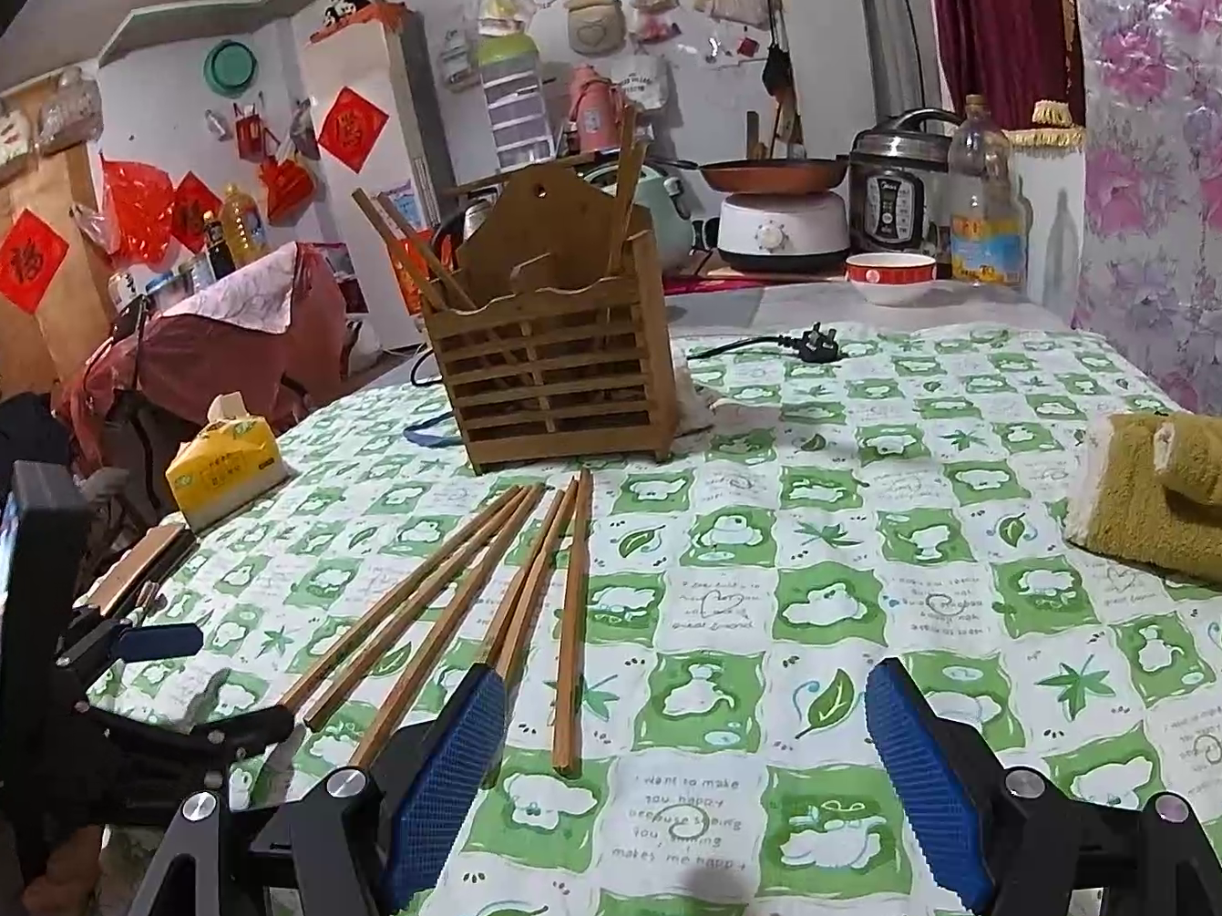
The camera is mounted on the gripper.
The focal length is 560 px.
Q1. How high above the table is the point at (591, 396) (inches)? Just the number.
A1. 1.6

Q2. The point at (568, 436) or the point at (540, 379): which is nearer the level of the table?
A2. point at (568, 436)

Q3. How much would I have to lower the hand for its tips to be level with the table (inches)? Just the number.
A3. 2.1

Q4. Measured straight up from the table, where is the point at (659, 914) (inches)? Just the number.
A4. 0.0

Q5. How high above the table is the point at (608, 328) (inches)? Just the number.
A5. 3.3

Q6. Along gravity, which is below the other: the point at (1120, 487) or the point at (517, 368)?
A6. point at (1120, 487)

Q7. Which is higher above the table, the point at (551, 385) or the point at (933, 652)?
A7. point at (551, 385)

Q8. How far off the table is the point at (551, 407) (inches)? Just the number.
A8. 1.5

